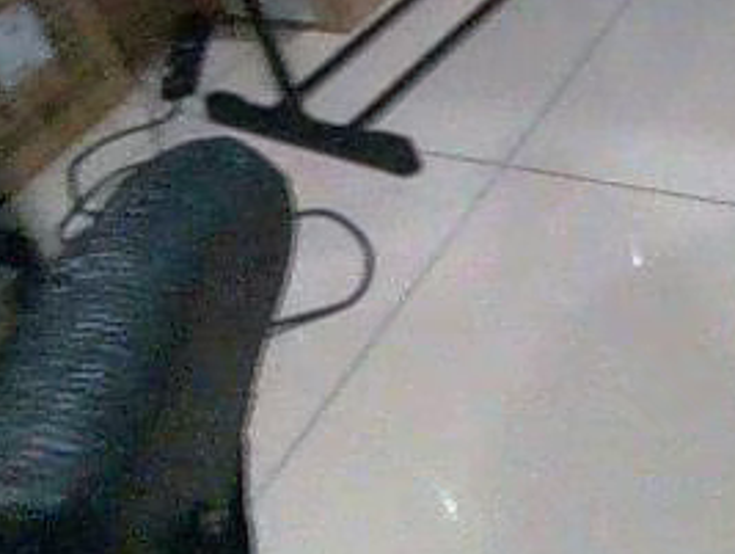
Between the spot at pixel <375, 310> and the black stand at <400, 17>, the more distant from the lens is the black stand at <400, 17>.
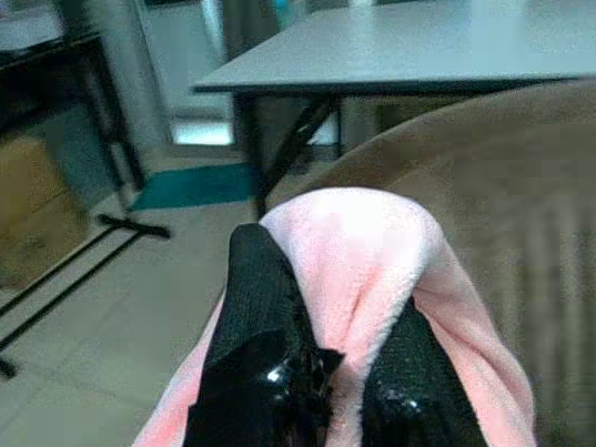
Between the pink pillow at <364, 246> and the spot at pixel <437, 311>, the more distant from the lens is the spot at pixel <437, 311>.
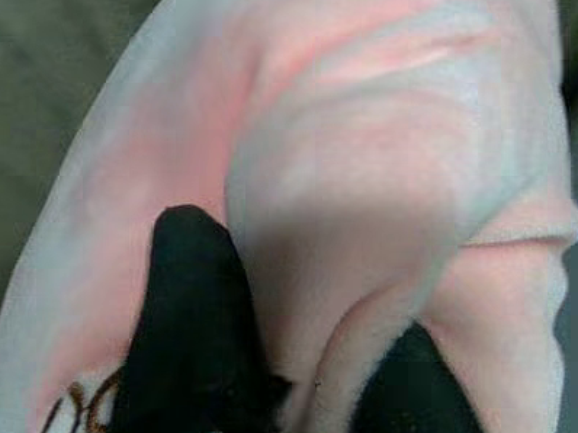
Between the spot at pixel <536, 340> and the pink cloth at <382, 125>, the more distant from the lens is the spot at pixel <536, 340>.
